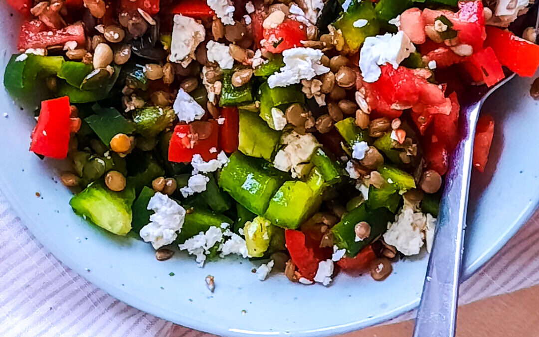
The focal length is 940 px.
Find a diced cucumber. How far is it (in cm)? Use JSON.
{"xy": [106, 207], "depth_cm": 27.8}
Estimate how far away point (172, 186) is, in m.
0.29
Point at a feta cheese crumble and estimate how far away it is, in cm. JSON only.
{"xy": [298, 67], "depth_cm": 26.8}
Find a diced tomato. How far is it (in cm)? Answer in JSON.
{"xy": [405, 93], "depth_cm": 26.1}
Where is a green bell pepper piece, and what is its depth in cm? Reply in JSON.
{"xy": [250, 181], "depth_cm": 28.0}
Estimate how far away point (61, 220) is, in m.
0.28
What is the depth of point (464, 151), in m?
0.26
